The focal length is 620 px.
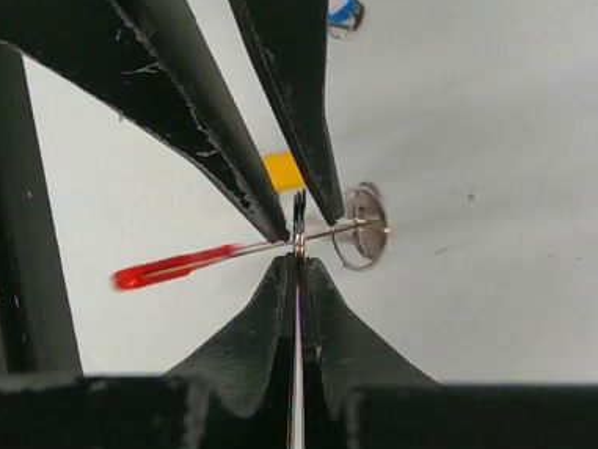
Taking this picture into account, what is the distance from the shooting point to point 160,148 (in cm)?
37.4

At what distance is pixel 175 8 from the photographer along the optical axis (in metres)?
0.12

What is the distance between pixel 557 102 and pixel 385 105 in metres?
0.10

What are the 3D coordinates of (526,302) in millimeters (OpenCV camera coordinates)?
(132, 45, 357)

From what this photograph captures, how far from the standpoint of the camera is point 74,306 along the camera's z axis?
14.57 inches

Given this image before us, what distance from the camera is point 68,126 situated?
37.8 centimetres

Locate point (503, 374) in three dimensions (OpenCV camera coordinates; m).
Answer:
(0.117, 0.086, 0.354)

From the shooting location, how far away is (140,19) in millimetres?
90

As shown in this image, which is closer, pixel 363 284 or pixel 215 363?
pixel 215 363

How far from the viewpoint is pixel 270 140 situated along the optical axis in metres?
0.37

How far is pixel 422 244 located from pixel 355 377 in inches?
11.49

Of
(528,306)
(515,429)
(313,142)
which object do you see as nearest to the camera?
(515,429)

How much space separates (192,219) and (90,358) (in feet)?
0.34

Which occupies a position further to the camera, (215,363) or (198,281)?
(198,281)

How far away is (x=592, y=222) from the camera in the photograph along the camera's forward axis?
0.36 metres

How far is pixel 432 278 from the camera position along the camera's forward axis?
0.36 meters

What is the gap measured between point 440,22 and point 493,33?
3.3cm

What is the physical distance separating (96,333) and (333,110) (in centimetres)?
19.5

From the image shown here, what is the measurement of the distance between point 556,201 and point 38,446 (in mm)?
368

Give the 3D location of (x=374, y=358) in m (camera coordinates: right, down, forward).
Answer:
(0.010, 0.018, 0.085)

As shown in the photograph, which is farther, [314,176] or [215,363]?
[314,176]

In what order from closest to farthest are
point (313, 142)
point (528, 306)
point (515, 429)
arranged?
point (515, 429) → point (313, 142) → point (528, 306)

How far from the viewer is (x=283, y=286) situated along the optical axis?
119 mm
